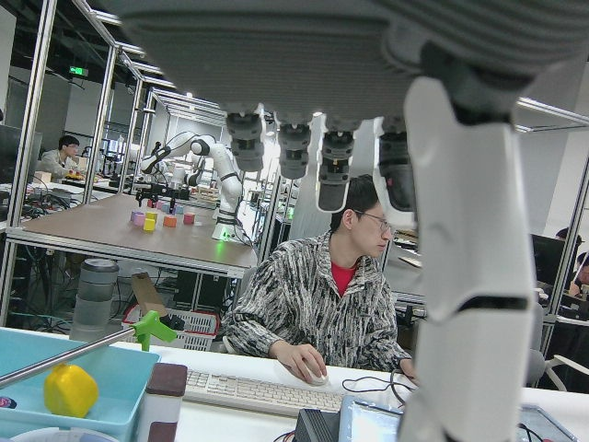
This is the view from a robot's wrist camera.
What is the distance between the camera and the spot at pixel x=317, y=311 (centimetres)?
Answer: approximately 129.5 cm
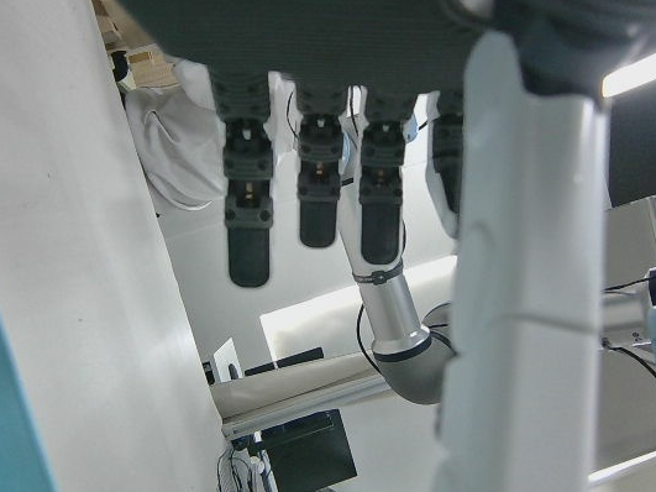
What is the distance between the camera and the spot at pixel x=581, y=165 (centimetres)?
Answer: approximately 7.0 cm
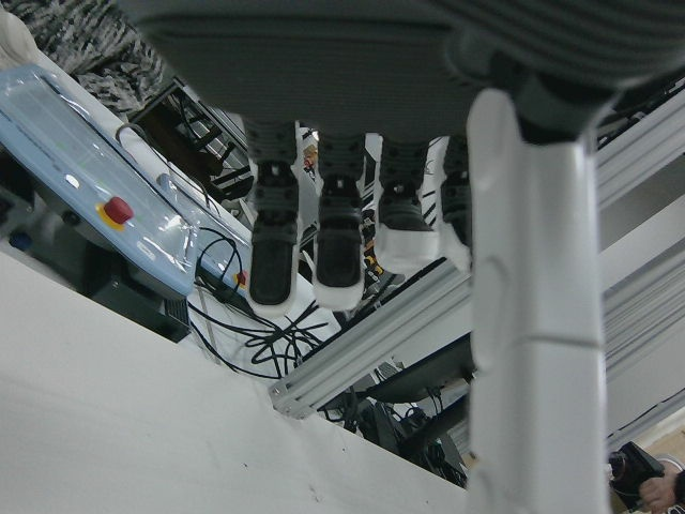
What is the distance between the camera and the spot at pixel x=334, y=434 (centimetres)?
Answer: approximately 73.2 cm
